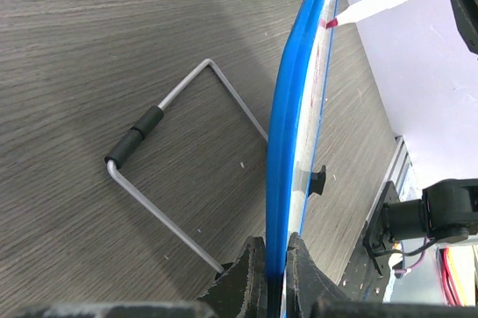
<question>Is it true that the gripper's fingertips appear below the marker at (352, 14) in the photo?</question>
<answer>Yes.</answer>
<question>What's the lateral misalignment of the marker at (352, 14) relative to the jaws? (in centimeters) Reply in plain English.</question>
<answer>The side offset from the fingertips to the marker at (352, 14) works out to 4.2 centimeters right.</answer>
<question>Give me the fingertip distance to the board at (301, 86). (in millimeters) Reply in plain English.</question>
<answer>Straight-line range from the fingertips to the board at (301, 86): 75 millimeters.</answer>
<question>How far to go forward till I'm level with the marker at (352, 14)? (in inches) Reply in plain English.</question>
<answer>The remaining forward travel before the fingers are even with the marker at (352, 14) is 4.3 inches.</answer>
